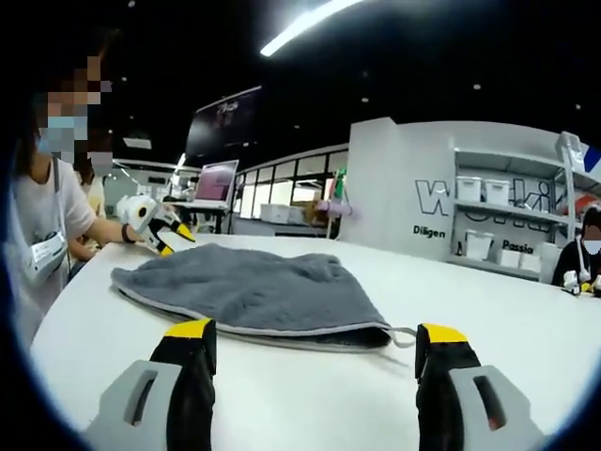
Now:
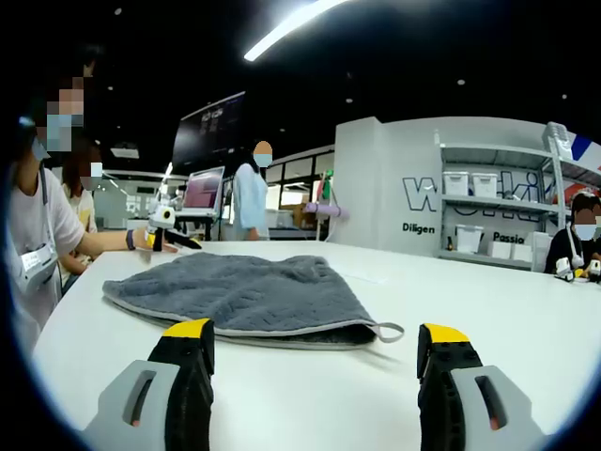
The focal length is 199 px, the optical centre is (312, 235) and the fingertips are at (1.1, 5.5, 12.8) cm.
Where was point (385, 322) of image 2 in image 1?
[401, 327]
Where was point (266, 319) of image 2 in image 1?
[278, 318]
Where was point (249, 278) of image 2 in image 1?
[261, 274]
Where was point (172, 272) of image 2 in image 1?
[183, 264]
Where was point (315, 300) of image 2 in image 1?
[329, 300]
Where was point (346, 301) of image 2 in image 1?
[360, 302]
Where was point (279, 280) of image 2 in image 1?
[292, 278]
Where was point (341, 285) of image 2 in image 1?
[355, 285]
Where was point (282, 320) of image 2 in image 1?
[295, 320]
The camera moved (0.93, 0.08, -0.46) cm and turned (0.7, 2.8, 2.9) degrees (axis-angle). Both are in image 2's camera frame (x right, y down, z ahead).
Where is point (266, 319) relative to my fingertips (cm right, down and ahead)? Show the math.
Same point in image 1: (278, 318)
Lens distortion: small
With the camera's turn undone = (278, 318) rotated by (-0.7, -2.8, -2.9) degrees = (272, 324)
Parallax in x = 272 - 266 = 6 px, too small to triangulate
Estimated depth ≈ 18.8 cm
Right of the camera ≈ -4.8 cm
Down from the camera ≈ 8.7 cm
Offset = (right, down, depth) - fingertips = (-4.8, 8.7, 18.8) - (1.1, 5.5, 12.8) = (-5.9, 3.2, 6.0) cm
Would closing now pinch that exact spot? no
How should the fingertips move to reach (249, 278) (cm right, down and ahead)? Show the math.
Same point in image 1: (261, 274)
Lens distortion: small
With the camera's turn undone = (261, 274) rotated by (-0.7, -2.8, -2.9) degrees = (253, 280)
Parallax in x = 253 - 249 = 4 px, too small to triangulate
Estimated depth ≈ 31.2 cm
Right of the camera ≈ -10.5 cm
Down from the camera ≈ 7.1 cm
Offset = (right, down, depth) - fingertips = (-10.5, 7.1, 31.2) - (1.1, 5.5, 12.8) = (-11.6, 1.6, 18.4) cm
Would closing now pinch that exact spot? no
